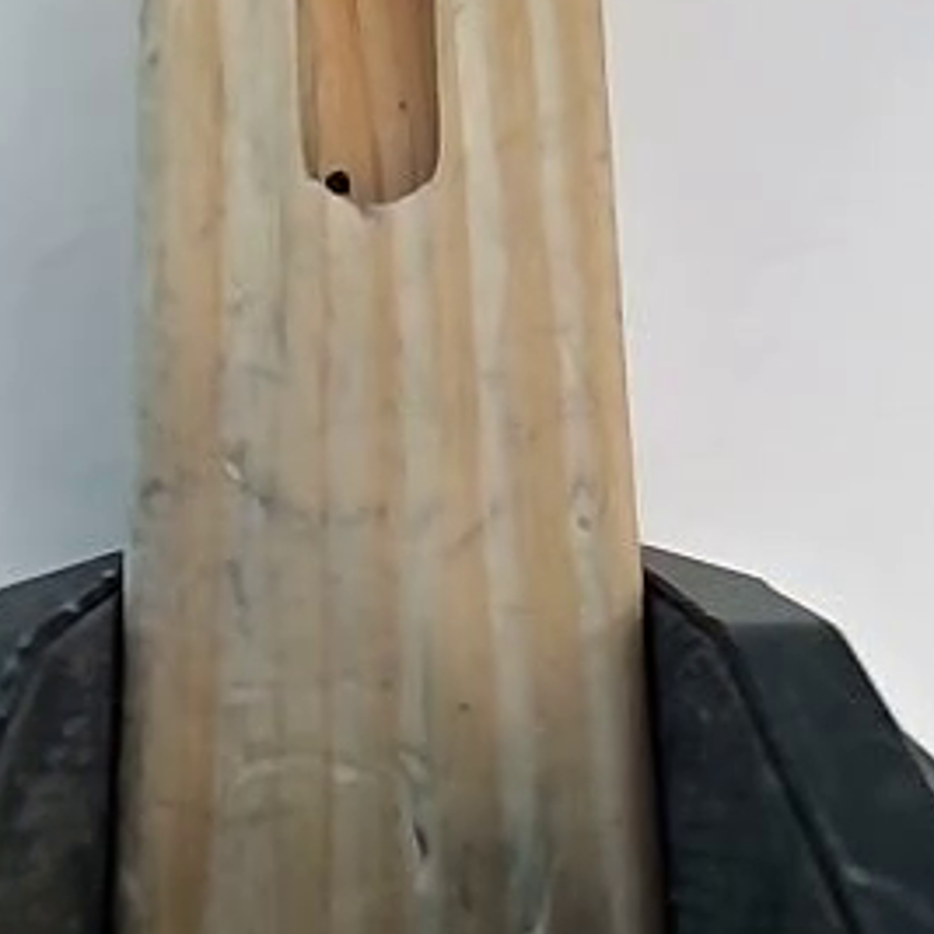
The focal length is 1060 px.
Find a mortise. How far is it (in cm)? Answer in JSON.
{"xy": [372, 8], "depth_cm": 9.5}
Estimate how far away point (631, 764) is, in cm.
7.8
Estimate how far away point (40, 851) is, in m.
0.068
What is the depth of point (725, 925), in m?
0.067
